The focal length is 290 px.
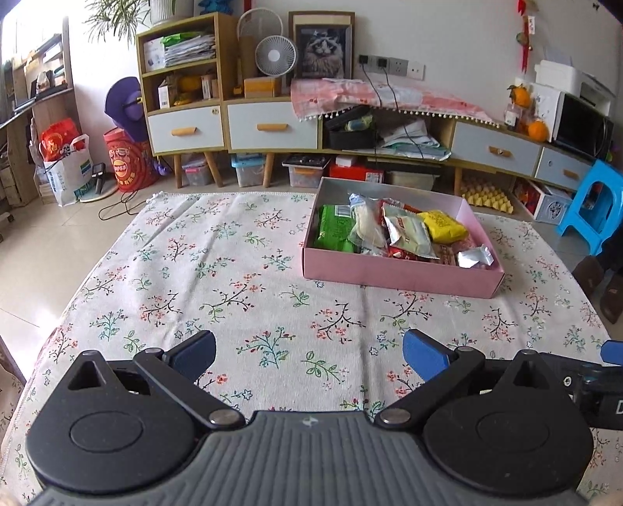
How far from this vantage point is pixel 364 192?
0.459 m

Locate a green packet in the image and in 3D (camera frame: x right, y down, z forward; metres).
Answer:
(333, 230), at (0.029, -0.040, 0.341)

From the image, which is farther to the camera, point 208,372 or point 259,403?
point 208,372

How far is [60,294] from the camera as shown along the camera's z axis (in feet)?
2.556

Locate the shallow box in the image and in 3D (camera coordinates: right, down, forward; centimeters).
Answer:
(397, 274), at (10.0, 1.2, 31.8)

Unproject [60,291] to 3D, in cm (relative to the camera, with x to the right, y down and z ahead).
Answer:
(-93.7, 10.3, 78.9)

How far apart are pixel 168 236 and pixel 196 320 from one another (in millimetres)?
183

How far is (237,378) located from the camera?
242mm

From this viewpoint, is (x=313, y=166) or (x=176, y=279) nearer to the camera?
(x=176, y=279)

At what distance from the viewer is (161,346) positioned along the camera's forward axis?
0.861 feet

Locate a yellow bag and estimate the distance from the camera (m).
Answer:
(444, 226), 0.346 m

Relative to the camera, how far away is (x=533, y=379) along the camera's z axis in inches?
2.74

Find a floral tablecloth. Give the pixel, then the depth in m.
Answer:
[241, 273], 0.347 m

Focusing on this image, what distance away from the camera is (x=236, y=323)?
0.953 feet

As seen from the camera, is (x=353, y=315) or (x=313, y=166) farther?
(x=313, y=166)

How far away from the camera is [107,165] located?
128.5cm

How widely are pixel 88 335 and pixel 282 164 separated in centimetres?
102.4

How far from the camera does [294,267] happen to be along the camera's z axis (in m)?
0.358

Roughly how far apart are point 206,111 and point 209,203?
76.1 cm

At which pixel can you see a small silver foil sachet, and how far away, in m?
[475,257], 0.317 m

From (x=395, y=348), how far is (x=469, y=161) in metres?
1.089

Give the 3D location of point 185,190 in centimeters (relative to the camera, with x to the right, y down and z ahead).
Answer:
(-57.8, -34.8, 124.9)
